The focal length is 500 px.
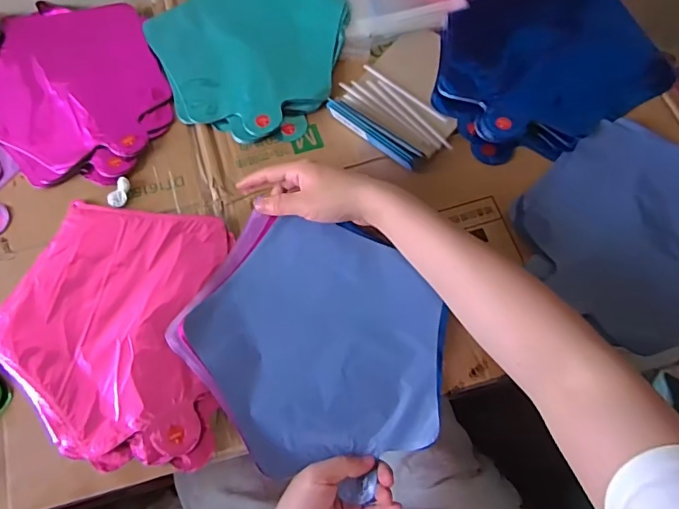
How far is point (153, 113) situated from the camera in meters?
0.560

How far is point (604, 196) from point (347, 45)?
1.085 ft

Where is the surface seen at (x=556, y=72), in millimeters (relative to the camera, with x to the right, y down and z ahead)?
(233, -198, 584)

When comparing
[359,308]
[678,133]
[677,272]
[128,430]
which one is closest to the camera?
[128,430]

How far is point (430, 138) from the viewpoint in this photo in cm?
55.5

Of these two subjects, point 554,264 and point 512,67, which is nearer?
point 554,264

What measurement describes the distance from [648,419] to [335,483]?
0.235 metres

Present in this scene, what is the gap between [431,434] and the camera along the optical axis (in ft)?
1.491

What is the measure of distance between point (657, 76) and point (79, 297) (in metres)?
0.675

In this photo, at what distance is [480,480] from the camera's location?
58.8 cm

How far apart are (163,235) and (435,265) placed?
0.268 m

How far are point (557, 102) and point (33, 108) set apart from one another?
58.9 cm

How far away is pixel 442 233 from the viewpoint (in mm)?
423

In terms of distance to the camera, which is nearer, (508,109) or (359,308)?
(359,308)

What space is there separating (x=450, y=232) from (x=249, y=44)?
0.343m

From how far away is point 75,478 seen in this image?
1.391ft

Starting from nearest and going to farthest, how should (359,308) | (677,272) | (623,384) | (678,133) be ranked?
(623,384) → (359,308) → (677,272) → (678,133)

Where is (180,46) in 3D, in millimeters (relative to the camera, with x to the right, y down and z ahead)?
(-192, -249, 592)

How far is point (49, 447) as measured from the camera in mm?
430

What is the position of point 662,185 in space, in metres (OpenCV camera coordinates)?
(0.323, -0.069, 0.554)

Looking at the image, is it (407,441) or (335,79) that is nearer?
(407,441)

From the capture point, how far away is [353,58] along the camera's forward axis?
60.9 cm

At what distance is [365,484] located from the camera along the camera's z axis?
448mm
